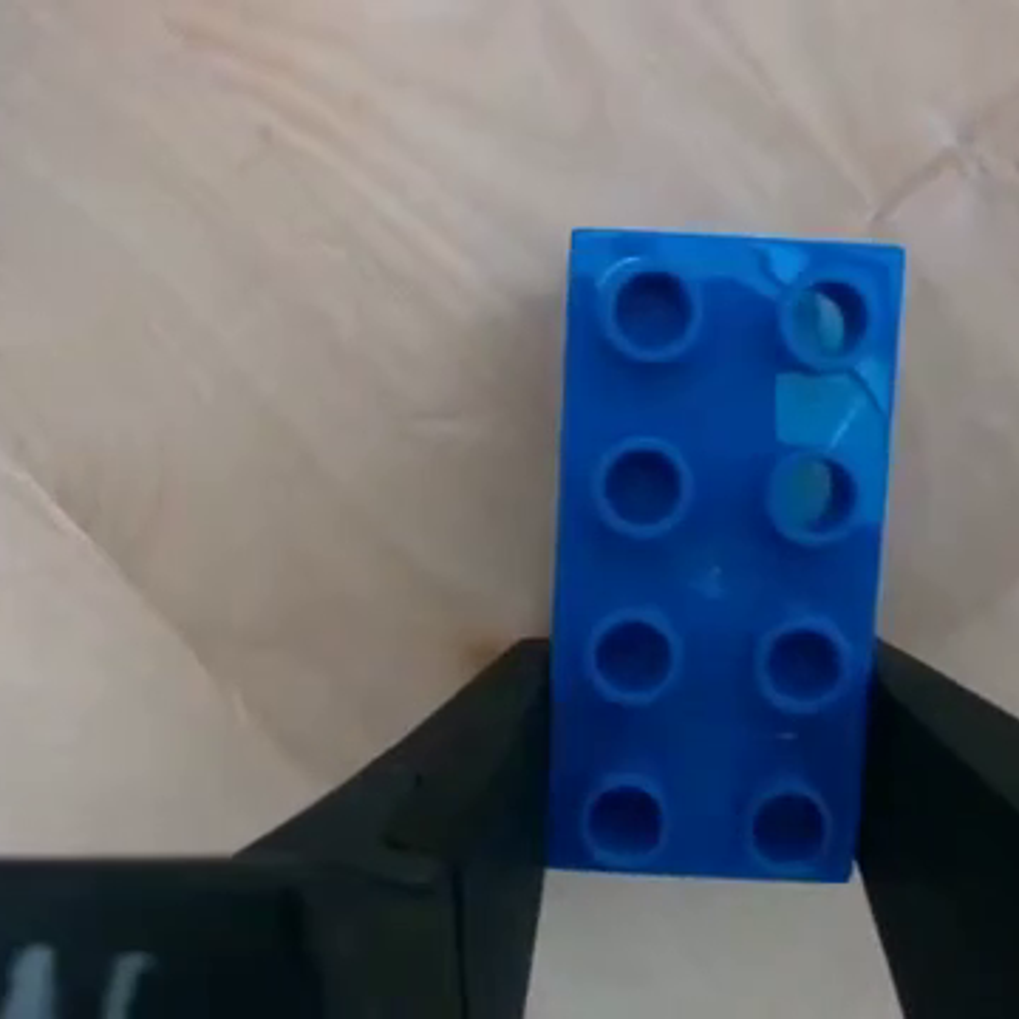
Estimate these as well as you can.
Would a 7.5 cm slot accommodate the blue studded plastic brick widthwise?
yes
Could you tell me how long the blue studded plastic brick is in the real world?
It's 6.1 cm long.
